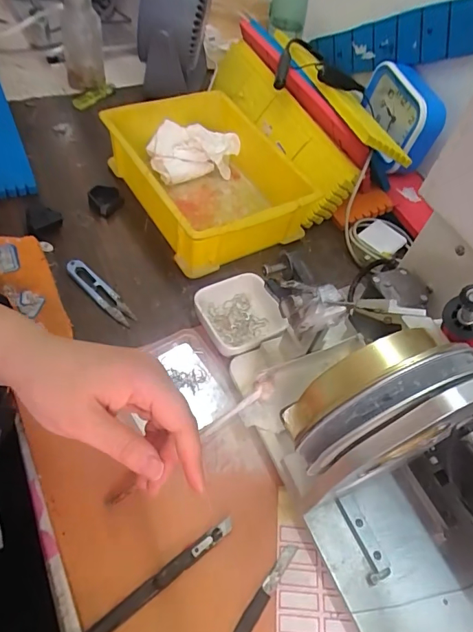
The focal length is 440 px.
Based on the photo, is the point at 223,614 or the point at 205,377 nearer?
the point at 223,614

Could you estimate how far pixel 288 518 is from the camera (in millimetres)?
365

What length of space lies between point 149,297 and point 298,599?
31.5 centimetres

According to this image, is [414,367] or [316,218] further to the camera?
[316,218]

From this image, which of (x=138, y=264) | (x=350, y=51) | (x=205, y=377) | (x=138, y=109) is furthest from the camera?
(x=350, y=51)

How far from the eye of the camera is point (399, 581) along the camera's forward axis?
0.33 meters

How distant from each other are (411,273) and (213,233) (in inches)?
7.74

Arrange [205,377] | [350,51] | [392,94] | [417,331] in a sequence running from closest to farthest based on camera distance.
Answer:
[417,331] → [205,377] → [392,94] → [350,51]

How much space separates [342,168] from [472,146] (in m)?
0.24

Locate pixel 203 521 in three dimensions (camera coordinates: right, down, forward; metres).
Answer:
(-0.027, 0.165, 0.351)

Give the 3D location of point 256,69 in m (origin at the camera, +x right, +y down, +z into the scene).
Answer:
(0.031, -0.372, 0.661)

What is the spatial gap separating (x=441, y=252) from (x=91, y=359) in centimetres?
29.3

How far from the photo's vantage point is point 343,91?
0.62 meters

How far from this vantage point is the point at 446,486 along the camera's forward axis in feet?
1.25

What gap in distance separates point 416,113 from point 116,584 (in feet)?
2.00

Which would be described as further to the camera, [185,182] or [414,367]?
[185,182]

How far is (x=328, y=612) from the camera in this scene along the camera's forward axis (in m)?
0.33

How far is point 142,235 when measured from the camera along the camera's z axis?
538 mm

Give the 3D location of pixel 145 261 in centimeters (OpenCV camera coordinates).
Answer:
(-10.6, -6.4, 51.1)

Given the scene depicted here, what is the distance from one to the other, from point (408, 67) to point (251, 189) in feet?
0.93

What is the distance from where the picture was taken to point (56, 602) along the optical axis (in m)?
0.32

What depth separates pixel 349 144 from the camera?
569mm

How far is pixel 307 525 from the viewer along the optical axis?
1.150 feet
